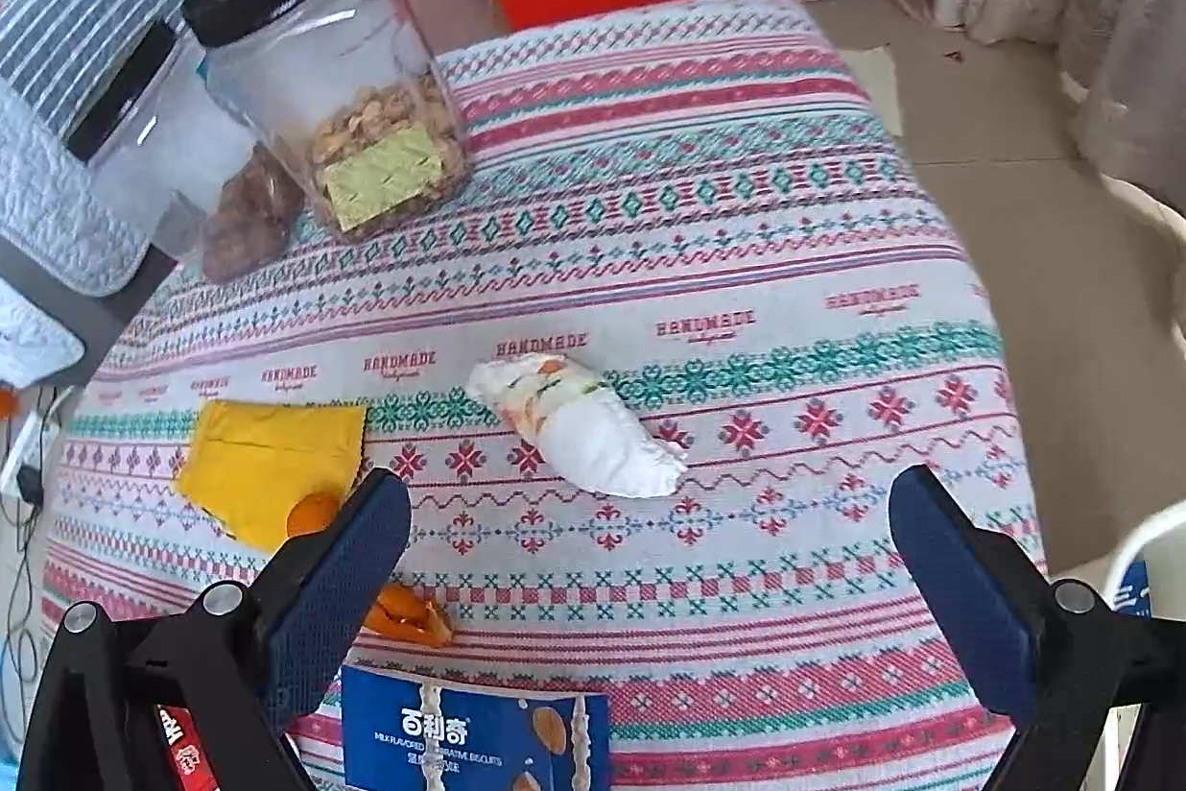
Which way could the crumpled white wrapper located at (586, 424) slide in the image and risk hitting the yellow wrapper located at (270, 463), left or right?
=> Left
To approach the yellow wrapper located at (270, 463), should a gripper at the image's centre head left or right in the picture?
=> Left
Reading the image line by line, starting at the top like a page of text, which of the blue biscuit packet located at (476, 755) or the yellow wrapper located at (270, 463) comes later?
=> The blue biscuit packet
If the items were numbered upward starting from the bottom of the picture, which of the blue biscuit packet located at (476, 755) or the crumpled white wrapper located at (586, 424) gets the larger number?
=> The crumpled white wrapper
